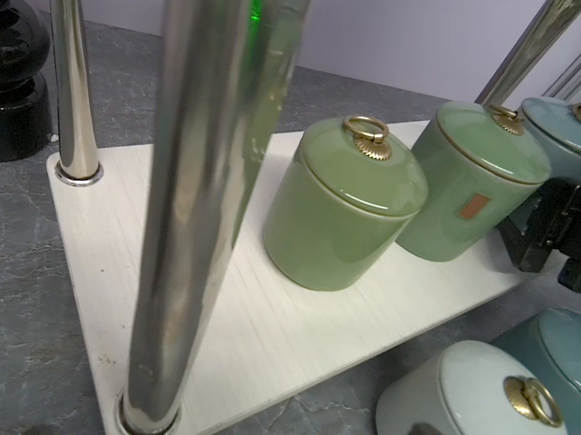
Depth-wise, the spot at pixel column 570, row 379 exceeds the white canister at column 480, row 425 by 59 millimetres.
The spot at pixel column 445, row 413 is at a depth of 209 millimetres.
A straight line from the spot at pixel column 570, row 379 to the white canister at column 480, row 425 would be 97 millimetres long.
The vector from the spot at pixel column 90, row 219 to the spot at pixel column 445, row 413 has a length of 229 millimetres.
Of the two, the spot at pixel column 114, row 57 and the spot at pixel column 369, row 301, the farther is the spot at pixel column 114, row 57.
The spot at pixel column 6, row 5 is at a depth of 232 millimetres.
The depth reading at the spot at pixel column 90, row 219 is 204 millimetres.
